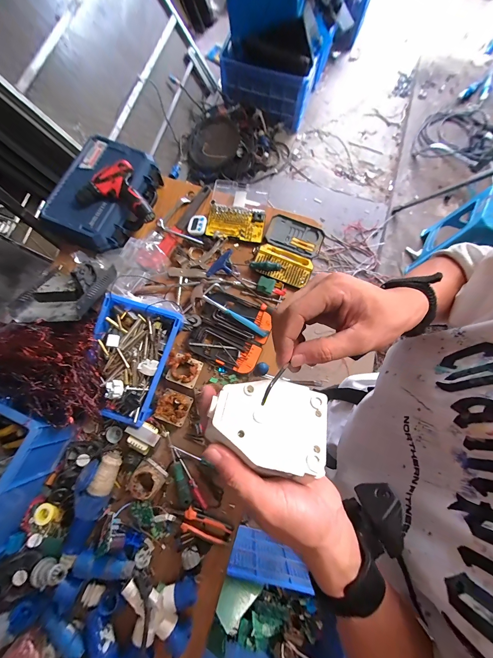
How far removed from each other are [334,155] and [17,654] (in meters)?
2.824

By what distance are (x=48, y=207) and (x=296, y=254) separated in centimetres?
77.8

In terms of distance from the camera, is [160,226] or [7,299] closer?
[160,226]

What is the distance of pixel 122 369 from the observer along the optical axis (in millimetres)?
692

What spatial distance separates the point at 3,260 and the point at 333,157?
224.0 cm

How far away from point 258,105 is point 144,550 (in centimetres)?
254.3

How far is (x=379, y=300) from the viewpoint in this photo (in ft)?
0.679

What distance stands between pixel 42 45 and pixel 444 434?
77.49 inches

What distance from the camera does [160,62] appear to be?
163.3cm

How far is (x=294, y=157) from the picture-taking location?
2.063 metres

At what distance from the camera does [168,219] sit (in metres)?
0.883

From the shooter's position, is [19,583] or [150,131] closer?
[19,583]

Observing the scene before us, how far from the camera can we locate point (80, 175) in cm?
81.5

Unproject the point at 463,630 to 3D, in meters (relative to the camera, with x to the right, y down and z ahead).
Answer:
(0.155, 0.216, 0.190)

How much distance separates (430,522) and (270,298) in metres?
0.666

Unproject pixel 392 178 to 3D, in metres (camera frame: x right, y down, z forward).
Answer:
(1.096, -1.135, 2.009)

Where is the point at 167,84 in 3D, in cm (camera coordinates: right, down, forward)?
(-52.0, -159.4, 171.8)

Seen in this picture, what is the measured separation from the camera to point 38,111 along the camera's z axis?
3.836 ft

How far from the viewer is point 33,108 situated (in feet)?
3.796

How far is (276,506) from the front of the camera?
17.8 cm

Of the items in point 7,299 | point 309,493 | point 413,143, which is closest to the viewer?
point 309,493

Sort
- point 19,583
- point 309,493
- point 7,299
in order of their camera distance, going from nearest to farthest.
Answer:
point 309,493, point 19,583, point 7,299

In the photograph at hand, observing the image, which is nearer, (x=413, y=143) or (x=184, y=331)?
(x=184, y=331)
